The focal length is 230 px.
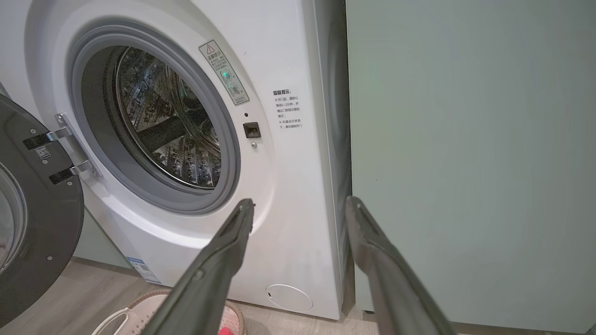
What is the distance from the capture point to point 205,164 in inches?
27.83

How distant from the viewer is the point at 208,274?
2.57 inches

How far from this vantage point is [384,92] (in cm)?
24.2

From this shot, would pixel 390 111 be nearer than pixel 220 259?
No

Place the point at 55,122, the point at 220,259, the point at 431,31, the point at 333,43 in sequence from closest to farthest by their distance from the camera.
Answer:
the point at 220,259
the point at 431,31
the point at 333,43
the point at 55,122

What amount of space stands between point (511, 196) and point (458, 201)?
0.06m

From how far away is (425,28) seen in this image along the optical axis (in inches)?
8.07

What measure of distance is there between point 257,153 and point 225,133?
55 millimetres

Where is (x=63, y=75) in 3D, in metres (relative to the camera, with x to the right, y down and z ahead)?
(-0.388, -0.156, 0.358)

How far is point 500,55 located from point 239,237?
0.900ft

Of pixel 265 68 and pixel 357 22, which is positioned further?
pixel 265 68

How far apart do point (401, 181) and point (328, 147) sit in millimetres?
104

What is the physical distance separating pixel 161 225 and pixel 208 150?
0.30 meters

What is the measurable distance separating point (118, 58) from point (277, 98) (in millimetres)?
344

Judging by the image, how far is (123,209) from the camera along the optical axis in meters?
0.51

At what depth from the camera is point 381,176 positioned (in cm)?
29.6

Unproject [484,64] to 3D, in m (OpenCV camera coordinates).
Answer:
(0.178, -0.099, 0.209)

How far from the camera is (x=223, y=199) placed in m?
0.42

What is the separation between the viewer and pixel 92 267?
2.747 feet

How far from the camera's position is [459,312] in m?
0.40

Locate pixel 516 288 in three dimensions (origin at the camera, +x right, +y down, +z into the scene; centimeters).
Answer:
(34.6, 18.9, 34.2)

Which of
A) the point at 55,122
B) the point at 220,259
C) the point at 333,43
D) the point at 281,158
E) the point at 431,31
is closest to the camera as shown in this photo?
the point at 220,259

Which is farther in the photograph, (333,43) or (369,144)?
(369,144)
